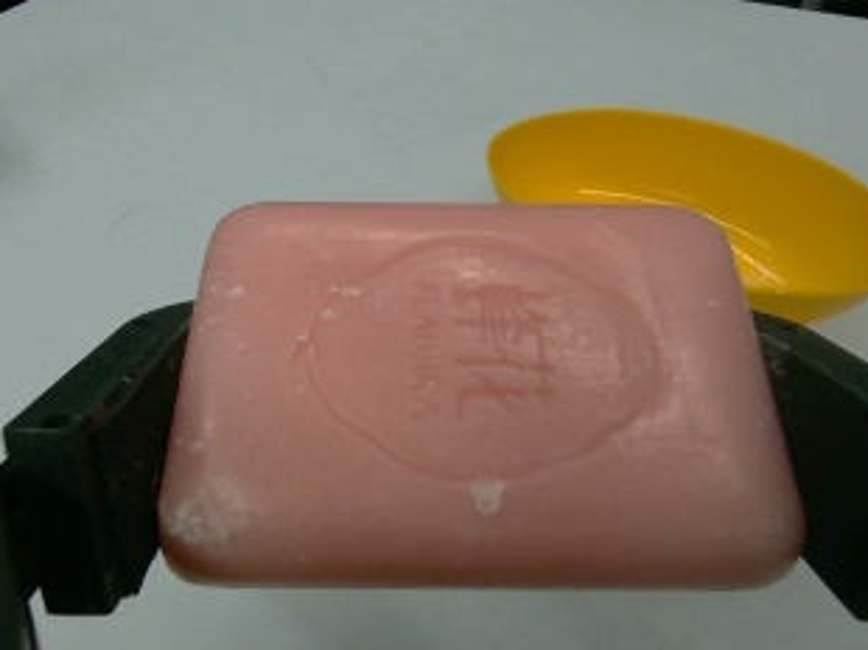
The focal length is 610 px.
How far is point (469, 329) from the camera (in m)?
0.077
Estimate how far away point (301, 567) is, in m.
0.067
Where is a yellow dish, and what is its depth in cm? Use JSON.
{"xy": [819, 236], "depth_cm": 19.2}
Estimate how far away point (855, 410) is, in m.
0.068
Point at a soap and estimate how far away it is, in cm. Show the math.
Location: (477, 416)
Edge pixels: (181, 392), (772, 398)
Size in pixels = √((772 - 181)² + (398 - 392)²) = 591 px
Actual size ≈ 7.3 cm
Depth = focal length · actual size / size in pixels = 610 · 7.3 / 591 = 7.5 cm
